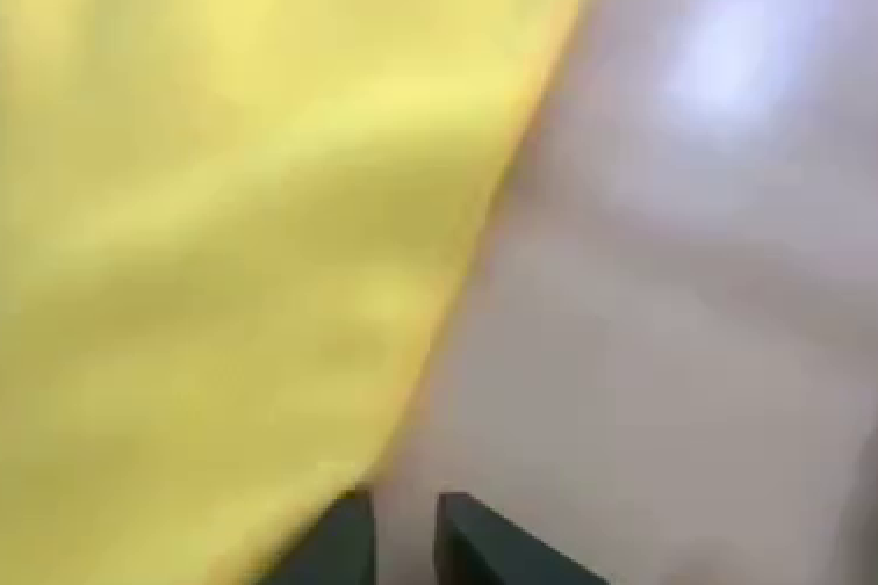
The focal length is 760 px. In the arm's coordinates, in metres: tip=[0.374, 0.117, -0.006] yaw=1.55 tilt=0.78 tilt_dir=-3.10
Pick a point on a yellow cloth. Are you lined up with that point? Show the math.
Yellow cloth: pixel (22, 335)
Going straight down, the gripper lands at: (423, 544)
Gap right in the image ≈ -0.066 m
Gap up in the image ≈ 0.034 m
Image right, in the arm's axes = (cos(yaw), sin(yaw)) = (cos(1.55), sin(1.55)) = (0.021, 1.000)
Image up, in the arm's axes = (-sin(yaw), cos(yaw)) = (-1.000, 0.021)
Move = gap right · image right + gap up · image up = -0.066 · (0.021, 1.000) + 0.034 · (-1.000, 0.021) = (-0.035, -0.065) m
Target = tip + move = (0.374, 0.117) + (-0.035, -0.065) = (0.339, 0.052) m
Length of the move = √((-0.035)² + (-0.065)²) = 0.074 m
Lined up (within 0.02 m)? 0.074 ≥ 0.02, so no
